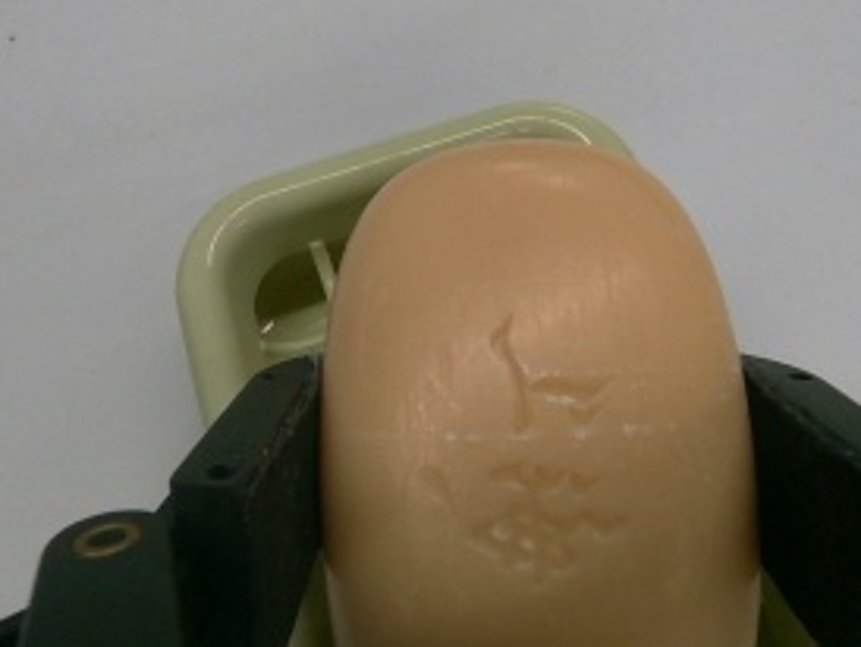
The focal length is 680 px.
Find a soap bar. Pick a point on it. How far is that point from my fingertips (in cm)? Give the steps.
Where the fingertips would meet: pixel (517, 403), depth ≈ 11.2 cm
Soap bar: pixel (542, 497), depth ≈ 7.2 cm
Forward = object depth − fingertip depth = 7.2 − 11.2 = -4.0 cm
Right of the fingertips ≈ -0.1 cm
Down from the fingertips ≈ 0.8 cm
Straight-line distance = √(forward² + right² + down²) = √((-4.0)² + (-0.1)² + 0.8²) = 4.1 cm
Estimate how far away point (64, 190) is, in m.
0.157
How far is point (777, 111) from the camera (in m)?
0.161
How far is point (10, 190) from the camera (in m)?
0.157
